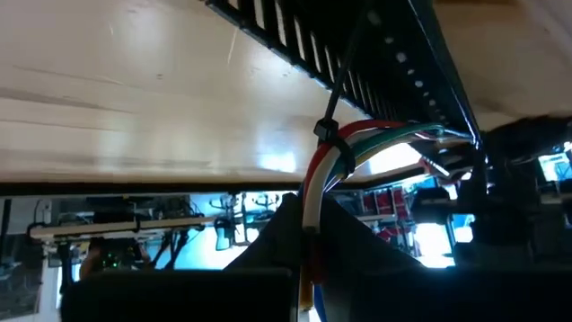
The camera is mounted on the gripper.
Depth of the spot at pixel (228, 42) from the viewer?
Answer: It's 15.7 cm away.
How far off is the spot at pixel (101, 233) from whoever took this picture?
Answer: I'd say 226.2 cm.
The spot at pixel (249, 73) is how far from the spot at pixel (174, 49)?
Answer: 4.9 cm or so.
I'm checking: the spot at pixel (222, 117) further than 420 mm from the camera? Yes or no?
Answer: No
